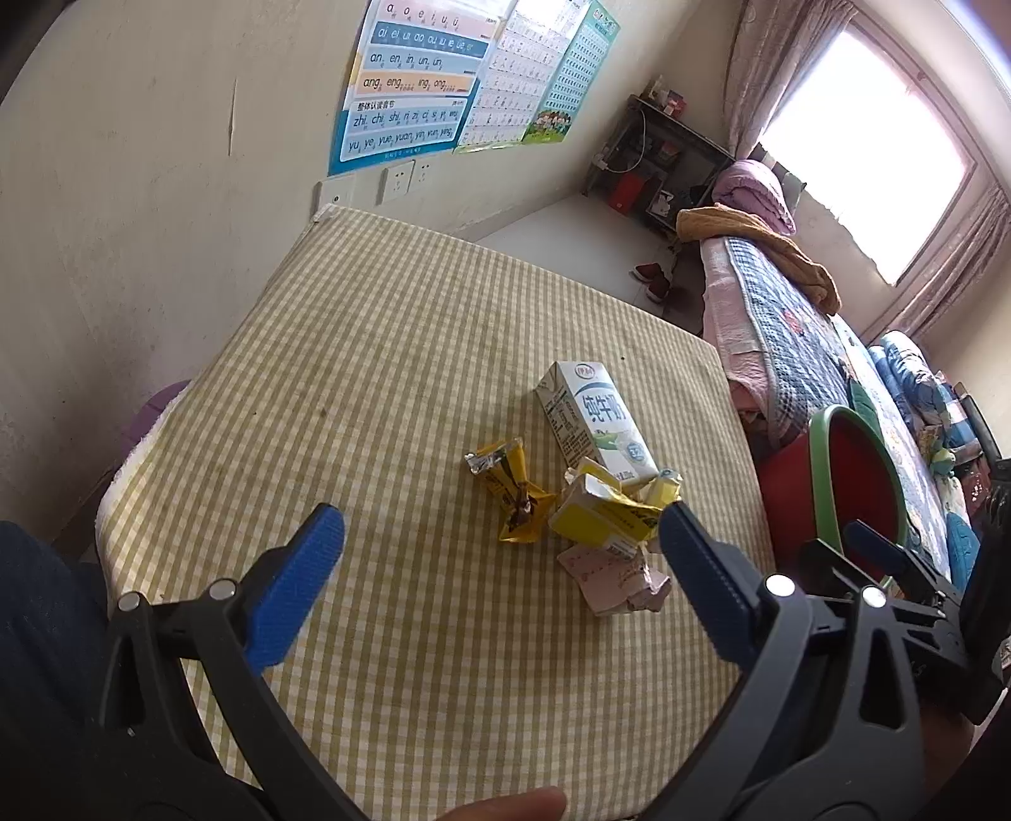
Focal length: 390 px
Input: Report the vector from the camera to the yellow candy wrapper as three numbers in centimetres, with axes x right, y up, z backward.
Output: (0.6, -5.4, -23.3)
